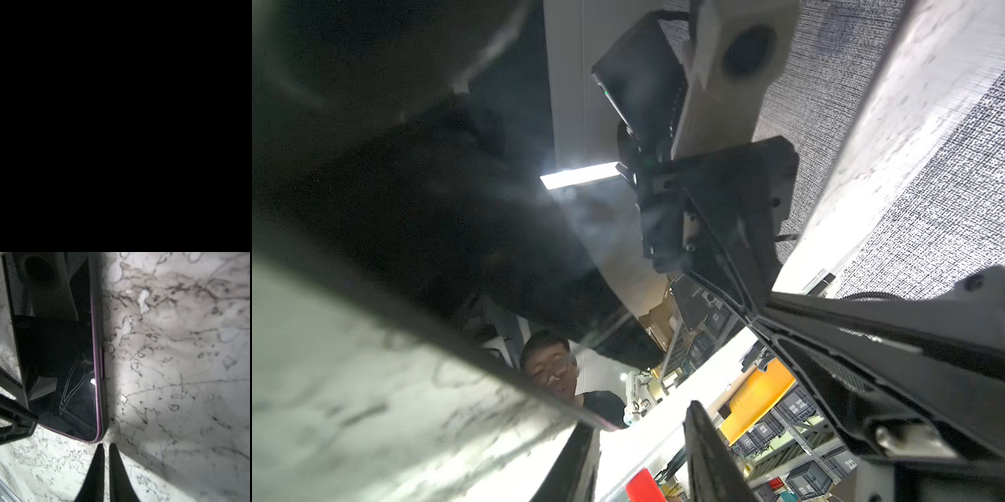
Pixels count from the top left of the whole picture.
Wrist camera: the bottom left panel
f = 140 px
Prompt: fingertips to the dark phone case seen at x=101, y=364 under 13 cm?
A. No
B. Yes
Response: B

